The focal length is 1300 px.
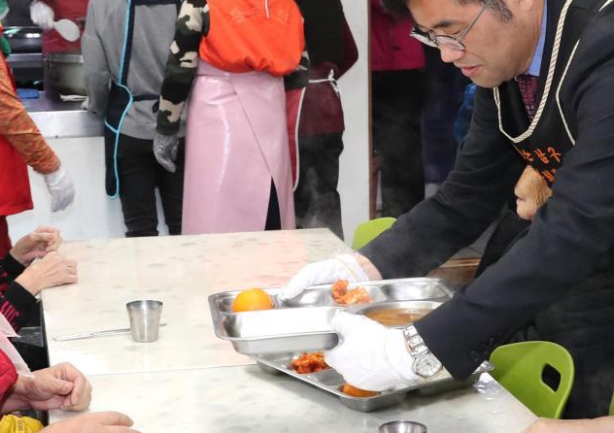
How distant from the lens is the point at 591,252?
2.16 meters

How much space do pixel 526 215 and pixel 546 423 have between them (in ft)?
3.59

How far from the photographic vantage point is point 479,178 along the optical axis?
109 inches

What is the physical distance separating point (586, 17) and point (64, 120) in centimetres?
347

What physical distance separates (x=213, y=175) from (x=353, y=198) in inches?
41.6

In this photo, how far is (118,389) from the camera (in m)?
2.41

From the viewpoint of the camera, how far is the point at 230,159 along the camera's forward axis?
477 centimetres

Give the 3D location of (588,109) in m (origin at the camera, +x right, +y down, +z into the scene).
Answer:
(0.46, -0.18, 2.19)

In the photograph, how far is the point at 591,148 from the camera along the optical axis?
2161 mm

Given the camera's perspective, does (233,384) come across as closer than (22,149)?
Yes

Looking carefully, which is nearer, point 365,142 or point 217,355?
point 217,355

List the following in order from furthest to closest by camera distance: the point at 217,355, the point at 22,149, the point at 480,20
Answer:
the point at 22,149 → the point at 217,355 → the point at 480,20

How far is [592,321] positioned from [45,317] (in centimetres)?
120

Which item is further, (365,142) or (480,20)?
(365,142)

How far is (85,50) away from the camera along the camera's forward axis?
4.96 m

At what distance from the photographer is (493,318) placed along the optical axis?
212 centimetres

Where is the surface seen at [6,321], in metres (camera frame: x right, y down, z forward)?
(-0.62, 0.22, 2.66)

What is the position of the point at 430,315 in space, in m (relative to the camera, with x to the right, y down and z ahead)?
(0.20, 0.16, 2.12)

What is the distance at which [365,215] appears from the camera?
5704 millimetres

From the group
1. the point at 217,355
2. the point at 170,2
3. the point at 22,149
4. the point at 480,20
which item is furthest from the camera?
the point at 170,2

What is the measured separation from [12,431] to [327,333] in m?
0.57

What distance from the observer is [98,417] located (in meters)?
2.11

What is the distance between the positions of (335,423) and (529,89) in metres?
0.71
